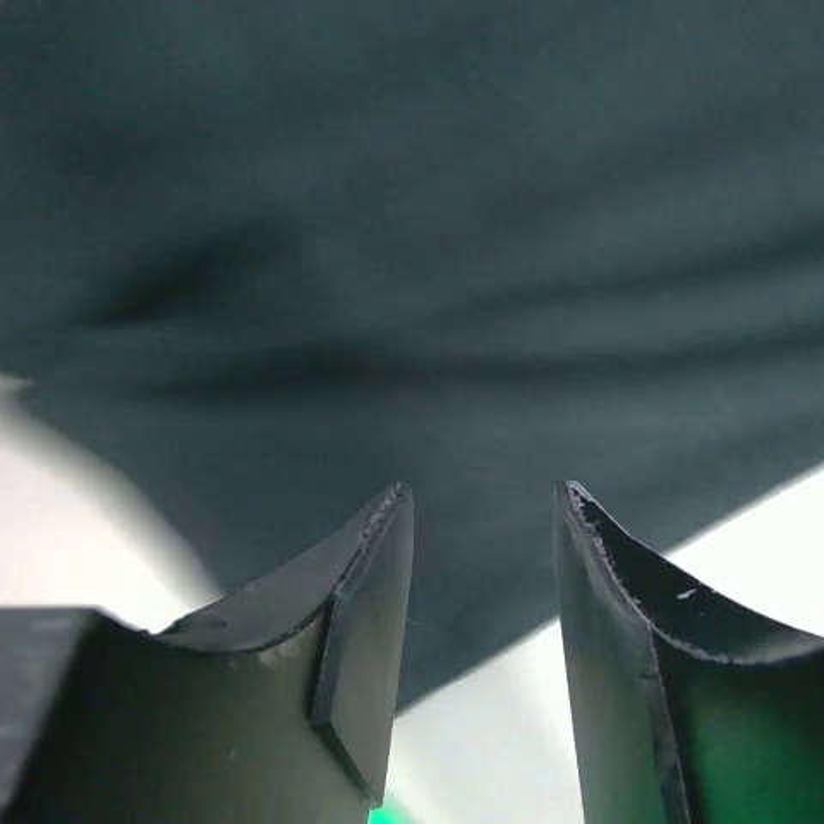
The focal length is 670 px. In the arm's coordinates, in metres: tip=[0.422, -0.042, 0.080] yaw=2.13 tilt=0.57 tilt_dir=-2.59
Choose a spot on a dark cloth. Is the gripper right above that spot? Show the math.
Dark cloth: pixel (301, 256)
Going straight down, the gripper lands at: (481, 416)
Gap right in the picture ≈ -0.051 m
Gap up in the picture ≈ 0.049 m
Picture right, in the arm's axes = (cos(yaw), sin(yaw)) = (cos(2.13), sin(2.13)) = (-0.531, 0.848)
Picture up, in the arm's axes = (-sin(yaw), cos(yaw)) = (-0.848, -0.531)
Move = gap right × picture right + gap up × picture up = -0.051 × (-0.531, 0.848) + 0.049 × (-0.848, -0.531) = (-0.014, -0.069) m
Target = tip + move = (0.422, -0.042) + (-0.014, -0.069) = (0.408, -0.111) m
Distance to move = √((-0.014)² + (-0.069)²) = 0.070 m
Lined up (within 0.02 m)? 0.070 ≥ 0.02, so no
